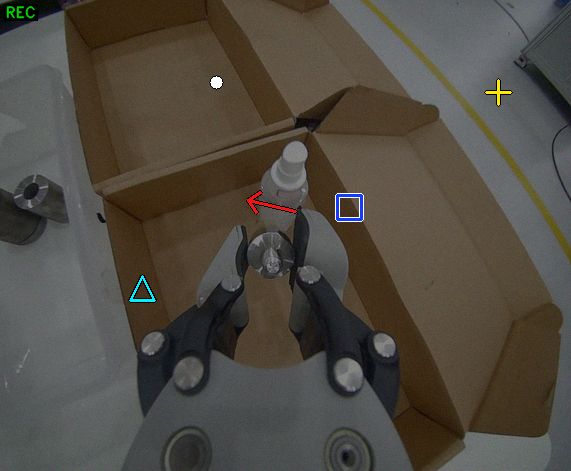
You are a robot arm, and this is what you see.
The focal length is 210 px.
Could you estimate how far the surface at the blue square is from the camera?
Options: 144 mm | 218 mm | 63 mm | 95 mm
218 mm
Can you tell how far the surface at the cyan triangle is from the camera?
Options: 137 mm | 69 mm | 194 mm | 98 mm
194 mm
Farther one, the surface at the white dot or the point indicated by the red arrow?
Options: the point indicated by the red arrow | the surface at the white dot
the surface at the white dot
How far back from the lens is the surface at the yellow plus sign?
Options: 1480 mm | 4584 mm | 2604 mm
1480 mm
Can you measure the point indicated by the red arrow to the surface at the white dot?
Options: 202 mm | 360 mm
202 mm
